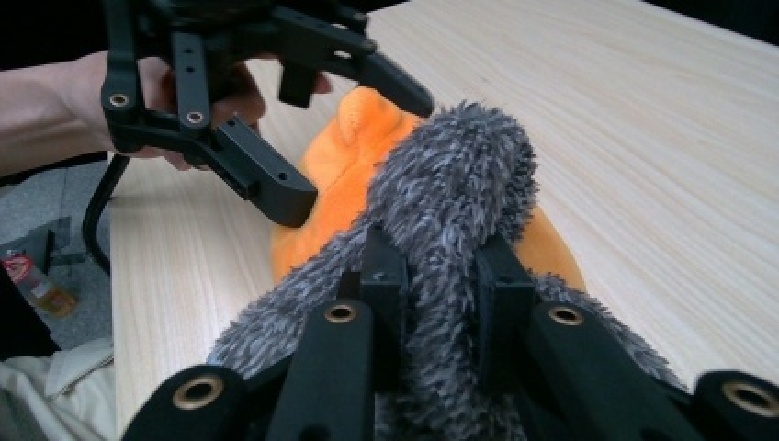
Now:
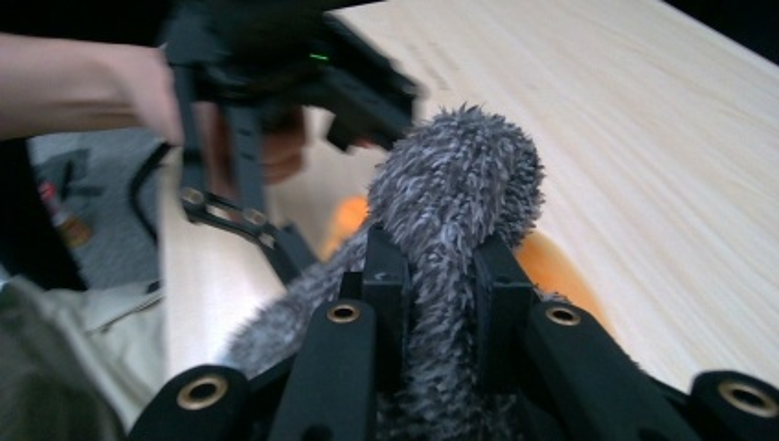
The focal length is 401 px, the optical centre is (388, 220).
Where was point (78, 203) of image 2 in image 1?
[60, 272]
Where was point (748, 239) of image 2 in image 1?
[723, 192]
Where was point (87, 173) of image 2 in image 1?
[69, 241]
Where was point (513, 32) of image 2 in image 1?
[461, 33]
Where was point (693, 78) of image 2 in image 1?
[643, 50]
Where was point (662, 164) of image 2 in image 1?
[624, 133]
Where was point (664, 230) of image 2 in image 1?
[636, 196]
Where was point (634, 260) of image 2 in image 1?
[610, 229]
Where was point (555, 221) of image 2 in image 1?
hidden
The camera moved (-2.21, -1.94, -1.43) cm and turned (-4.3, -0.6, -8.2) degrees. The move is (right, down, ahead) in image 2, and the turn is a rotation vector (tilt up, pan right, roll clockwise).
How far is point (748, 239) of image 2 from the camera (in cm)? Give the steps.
Match in image 1: (723, 192)
Lens distortion: small
Corrected for the turn = (723, 192) rotated by (4.3, 0.6, 8.2) degrees = (734, 210)
Shift in y = 210 - 239 = -29 px
Pixels from centre = 210 - 220 = -10 px
Depth = (focal length * move down - pixels from centre * move ahead) / shift = (401 * (-1.94) - (-10) * (-1.43)) / (-29) = (-777.94 - 14.3) / (-29) = -792.24 / (-29) = 27.3 cm
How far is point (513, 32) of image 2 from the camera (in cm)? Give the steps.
Match in image 1: (461, 33)
Lens distortion: small
Corrected for the turn = (461, 33) rotated by (4.3, 0.6, 8.2) degrees = (497, 8)
Shift in y = 8 - 32 = -24 px
Pixels from centre = 8 - 220 = -212 px
Depth = (focal length * move down - pixels from centre * move ahead) / shift = (401 * (-1.94) - (-212) * (-1.43)) / (-24) = (-777.94 - 303.16) / (-24) = -1081.1 / (-24) = 45.0 cm
